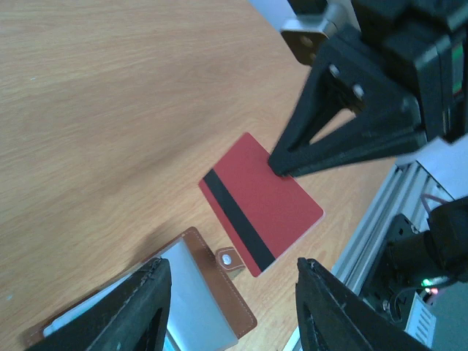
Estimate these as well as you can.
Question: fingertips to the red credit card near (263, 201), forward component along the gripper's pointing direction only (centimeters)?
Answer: approximately 7.6 centimeters

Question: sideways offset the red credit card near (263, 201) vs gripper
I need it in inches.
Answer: 0.7 inches to the right

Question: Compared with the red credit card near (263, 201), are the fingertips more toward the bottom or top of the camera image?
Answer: bottom

